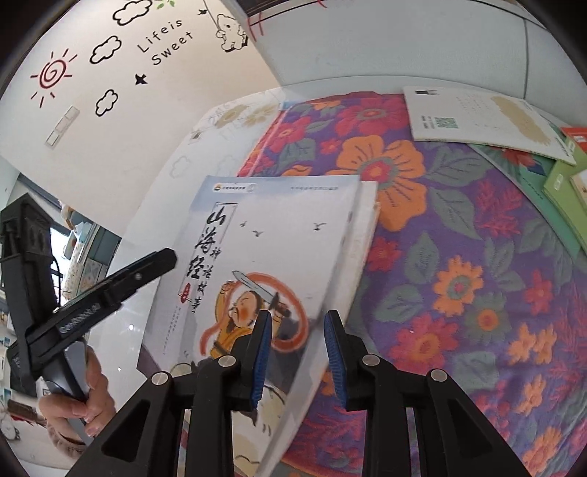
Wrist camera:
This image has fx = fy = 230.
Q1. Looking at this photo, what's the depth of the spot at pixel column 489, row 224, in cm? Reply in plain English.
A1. Measured from the camera, the spot at pixel column 489, row 224 is 13.0 cm away.

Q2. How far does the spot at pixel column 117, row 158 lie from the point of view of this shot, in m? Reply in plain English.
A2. The camera sees the spot at pixel column 117, row 158 at a depth of 0.883 m.

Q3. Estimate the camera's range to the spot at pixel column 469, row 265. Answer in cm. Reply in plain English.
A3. The spot at pixel column 469, row 265 is at a depth of 13.0 cm.

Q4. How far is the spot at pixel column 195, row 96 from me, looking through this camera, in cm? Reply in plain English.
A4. The estimated depth of the spot at pixel column 195, row 96 from the camera is 113.0 cm.

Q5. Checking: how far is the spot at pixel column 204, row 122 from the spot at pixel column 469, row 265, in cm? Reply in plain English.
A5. As the crow flies, the spot at pixel column 204, row 122 to the spot at pixel column 469, row 265 is 64.0 cm.

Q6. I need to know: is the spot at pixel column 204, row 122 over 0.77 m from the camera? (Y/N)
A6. N.

